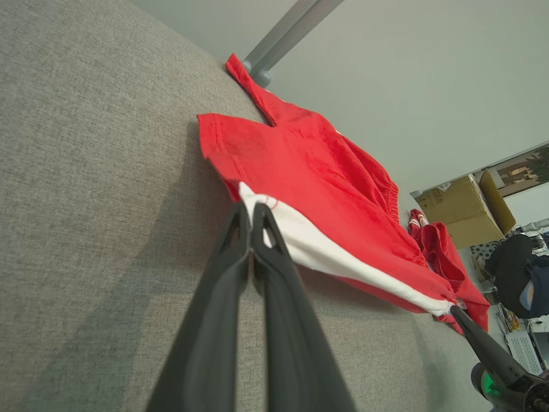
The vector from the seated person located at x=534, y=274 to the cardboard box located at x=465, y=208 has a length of 139.3 cm.
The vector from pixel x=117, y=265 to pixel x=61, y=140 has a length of 6.6 cm.
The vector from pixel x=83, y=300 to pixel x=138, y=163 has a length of 7.4 cm.
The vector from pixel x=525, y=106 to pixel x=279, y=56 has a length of 65.9 cm.
